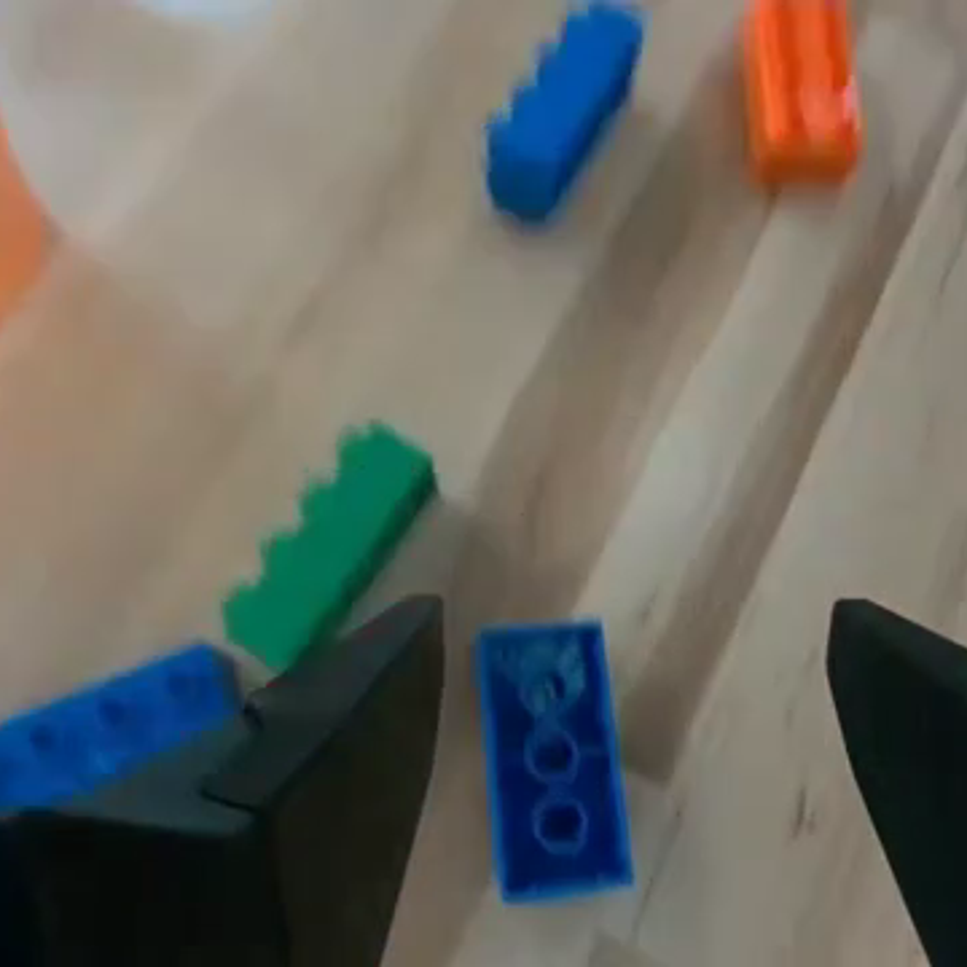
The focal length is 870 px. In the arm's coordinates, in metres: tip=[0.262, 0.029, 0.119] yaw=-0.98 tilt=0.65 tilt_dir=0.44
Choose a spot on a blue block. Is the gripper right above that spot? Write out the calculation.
Blue block: pixel (551, 742)
Going straight down, the gripper lands at: (566, 698)
Gap right in the image: about -0.004 m
Gap up in the image: about -0.011 m
Image right, in the arm's axes = (cos(yaw), sin(yaw)) = (cos(-0.98), sin(-0.98)) = (0.557, -0.830)
Image up, in the arm's axes = (-sin(yaw), cos(yaw)) = (0.830, 0.557)
Move = gap right * image right + gap up * image up = -0.004 * (0.557, -0.830) + (-0.011) * (0.830, 0.557) = (-0.011, -0.003) m
Goal = tip + move = (0.262, 0.029) + (-0.011, -0.003) = (0.251, 0.026) m
Length of the move = sqrt((-0.011)^2 + (-0.003)^2) = 0.011 m
Lined up (within 0.02 m)? 0.011 < 0.02, so yes
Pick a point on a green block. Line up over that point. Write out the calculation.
Green block: pixel (326, 560)
Going straight down, the gripper lands at: (566, 698)
Gap right in the image: about -0.061 m
Gap up in the image: about 0.033 m
Image right, in the arm's axes = (cos(yaw), sin(yaw)) = (cos(-0.98), sin(-0.98)) = (0.557, -0.830)
Image up, in the arm's axes = (-sin(yaw), cos(yaw)) = (0.830, 0.557)
Move = gap right * image right + gap up * image up = -0.061 * (0.557, -0.830) + 0.033 * (0.830, 0.557) = (-0.007, 0.069) m
Goal = tip + move = (0.262, 0.029) + (-0.007, 0.069) = (0.255, 0.098) m
Length of the move = sqrt((-0.007)^2 + 0.069^2) = 0.069 m
Lined up before the move (within 0.02 m)? 0.069 >= 0.02, so no
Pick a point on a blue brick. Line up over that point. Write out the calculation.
Blue brick: pixel (546, 132)
Going straight down, the gripper lands at: (566, 698)
Gap right in the image: about -0.006 m
Gap up in the image: about 0.159 m
Image right, in the arm's axes = (cos(yaw), sin(yaw)) = (cos(-0.98), sin(-0.98)) = (0.557, -0.830)
Image up, in the arm's axes = (-sin(yaw), cos(yaw)) = (0.830, 0.557)
Move = gap right * image right + gap up * image up = -0.006 * (0.557, -0.830) + 0.159 * (0.830, 0.557) = (0.129, 0.094) m
Goal = tip + move = (0.262, 0.029) + (0.129, 0.094) = (0.391, 0.123) m
Length of the move = sqrt(0.129^2 + 0.094^2) = 0.160 m
Lined up before the move (within 0.02 m)? 0.160 >= 0.02, so no
